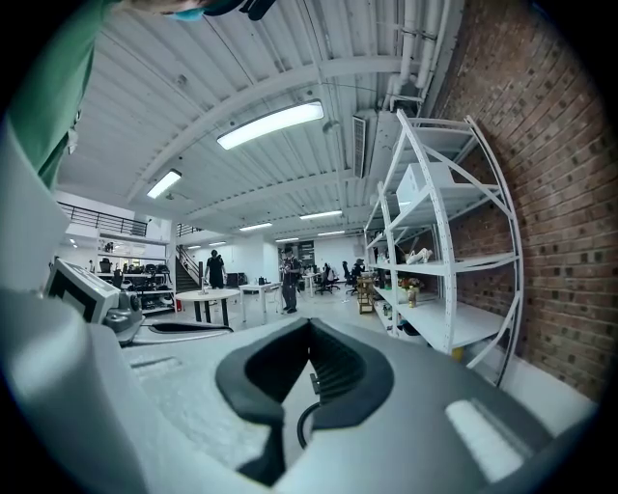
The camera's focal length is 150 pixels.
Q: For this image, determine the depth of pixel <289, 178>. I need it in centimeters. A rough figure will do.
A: 290 cm
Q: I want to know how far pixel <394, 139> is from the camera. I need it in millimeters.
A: 1445 mm
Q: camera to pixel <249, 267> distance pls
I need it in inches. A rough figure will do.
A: 207 in
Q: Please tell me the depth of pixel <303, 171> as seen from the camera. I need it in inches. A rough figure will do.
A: 106 in
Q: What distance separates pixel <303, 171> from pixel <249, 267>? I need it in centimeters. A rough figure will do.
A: 405 cm
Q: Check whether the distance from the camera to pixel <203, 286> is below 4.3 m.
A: yep
